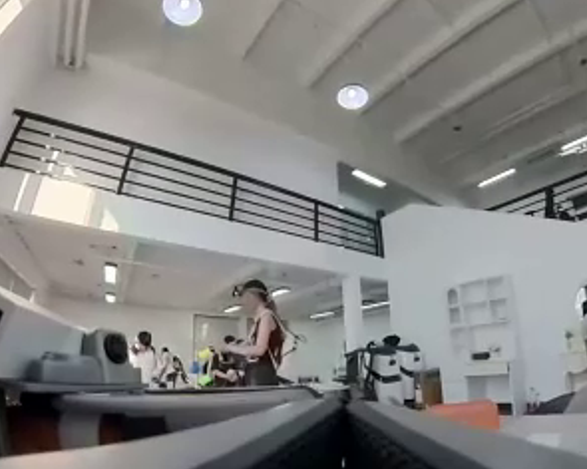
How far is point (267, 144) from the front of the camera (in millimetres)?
5281

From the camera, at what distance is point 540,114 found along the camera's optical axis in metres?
5.482

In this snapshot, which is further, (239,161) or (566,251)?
(239,161)

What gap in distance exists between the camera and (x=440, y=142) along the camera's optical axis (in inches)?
277.52

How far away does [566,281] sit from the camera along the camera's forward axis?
274.5 centimetres

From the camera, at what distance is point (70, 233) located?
148.39 inches

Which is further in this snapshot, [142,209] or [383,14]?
[383,14]

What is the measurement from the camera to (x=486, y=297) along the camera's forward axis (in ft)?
11.666

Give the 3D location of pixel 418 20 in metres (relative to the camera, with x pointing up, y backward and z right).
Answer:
(3.875, -4.438, 2.077)

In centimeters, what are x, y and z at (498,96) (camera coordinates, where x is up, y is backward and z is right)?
(319.4, -541.3, 442.7)

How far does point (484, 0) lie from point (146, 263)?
715.3 cm

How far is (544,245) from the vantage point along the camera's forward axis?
3.080 m

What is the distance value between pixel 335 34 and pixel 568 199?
17.669 ft

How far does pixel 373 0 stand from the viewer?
418.9 cm

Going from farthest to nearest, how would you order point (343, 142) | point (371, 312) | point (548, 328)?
point (371, 312) > point (343, 142) > point (548, 328)

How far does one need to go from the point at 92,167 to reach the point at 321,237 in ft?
12.186

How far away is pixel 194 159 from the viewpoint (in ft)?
14.154

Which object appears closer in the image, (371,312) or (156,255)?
(156,255)

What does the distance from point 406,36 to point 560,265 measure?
4.716m

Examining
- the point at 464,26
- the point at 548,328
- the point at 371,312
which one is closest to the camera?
the point at 548,328

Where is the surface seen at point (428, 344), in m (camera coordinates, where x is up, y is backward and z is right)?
(-1.762, -4.235, 2.112)

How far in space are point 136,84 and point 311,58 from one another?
124.59 inches

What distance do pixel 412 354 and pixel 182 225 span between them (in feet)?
12.491
